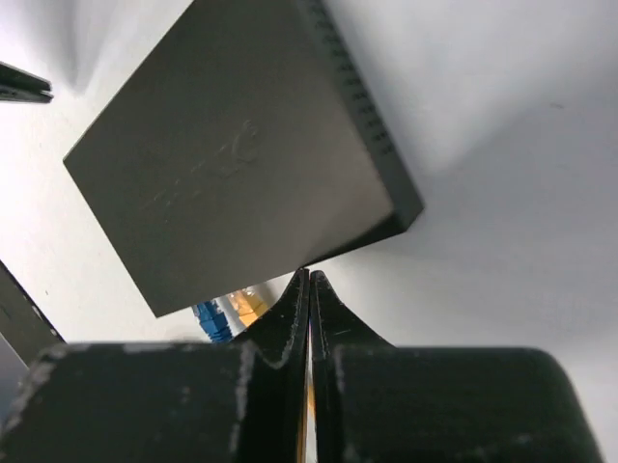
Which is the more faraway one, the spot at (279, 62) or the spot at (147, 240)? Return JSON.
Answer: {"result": "spot at (147, 240)"}
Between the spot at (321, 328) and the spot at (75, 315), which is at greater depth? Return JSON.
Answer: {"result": "spot at (75, 315)"}
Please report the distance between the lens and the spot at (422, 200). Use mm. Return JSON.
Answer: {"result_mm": 133}
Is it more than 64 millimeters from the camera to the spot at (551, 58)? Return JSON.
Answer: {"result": true}
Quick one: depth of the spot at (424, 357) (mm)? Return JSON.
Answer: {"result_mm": 33}
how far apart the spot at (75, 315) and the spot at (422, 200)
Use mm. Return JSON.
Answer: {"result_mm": 320}
